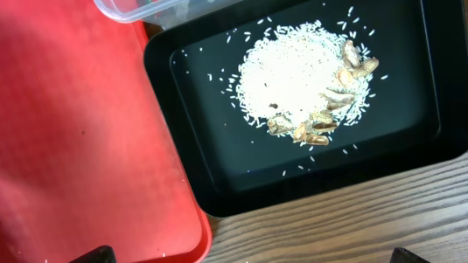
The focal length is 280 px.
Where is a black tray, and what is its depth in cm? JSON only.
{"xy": [415, 131], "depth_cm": 28.8}
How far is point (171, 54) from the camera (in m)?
0.288
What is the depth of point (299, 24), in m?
0.270
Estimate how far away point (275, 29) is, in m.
0.274
